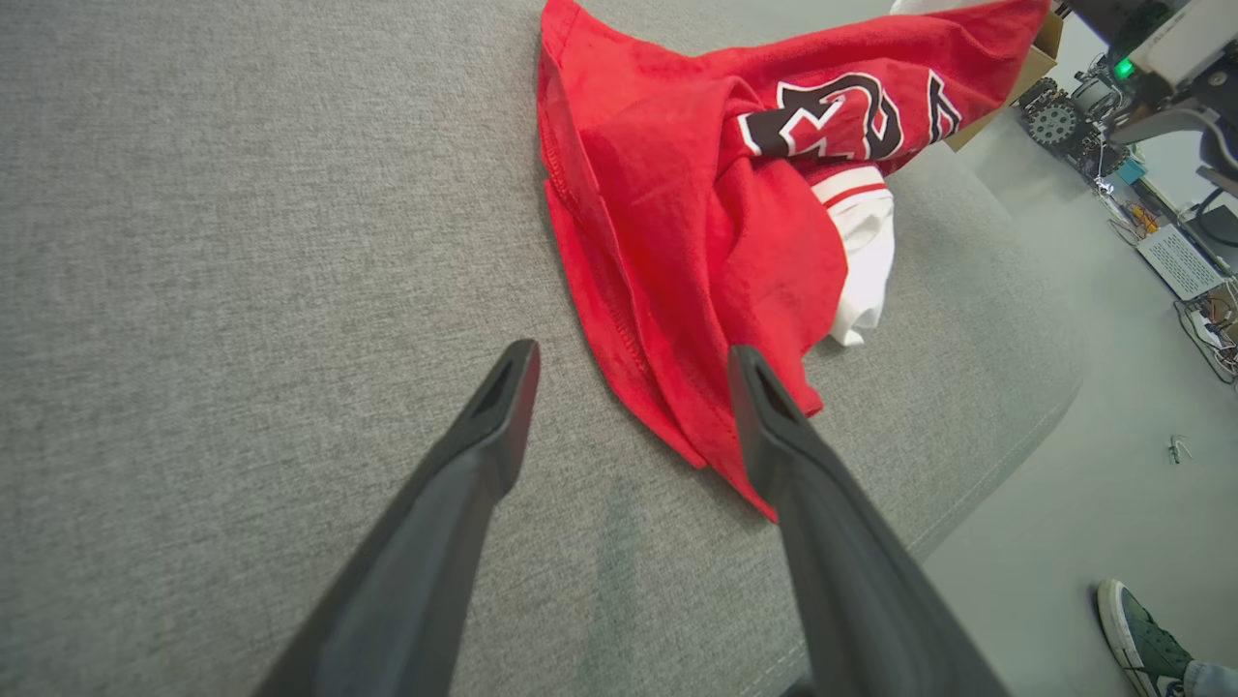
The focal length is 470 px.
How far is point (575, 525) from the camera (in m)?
0.13
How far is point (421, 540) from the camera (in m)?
0.07
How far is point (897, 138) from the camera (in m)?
0.20
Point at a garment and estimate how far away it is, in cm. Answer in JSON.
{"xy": [676, 194], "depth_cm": 15.4}
